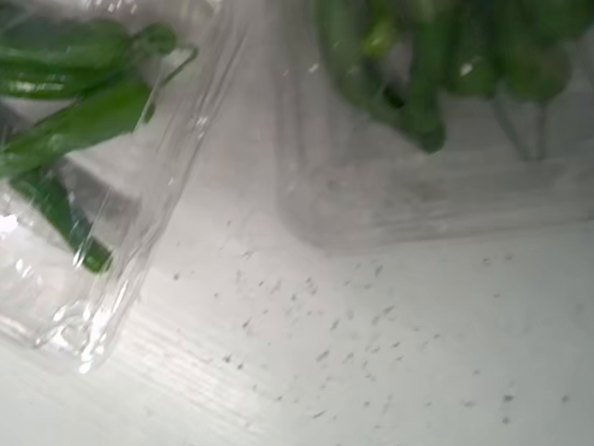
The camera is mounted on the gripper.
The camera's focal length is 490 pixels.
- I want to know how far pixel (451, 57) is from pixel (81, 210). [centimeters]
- ~15.2 cm
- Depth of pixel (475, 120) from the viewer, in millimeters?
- 232 mm or so.
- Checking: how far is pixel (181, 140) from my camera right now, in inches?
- About 8.0 in.
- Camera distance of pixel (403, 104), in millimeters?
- Maybe 208 mm.
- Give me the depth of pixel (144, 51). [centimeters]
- Roughly 17.6 cm.
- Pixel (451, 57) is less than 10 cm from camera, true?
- no
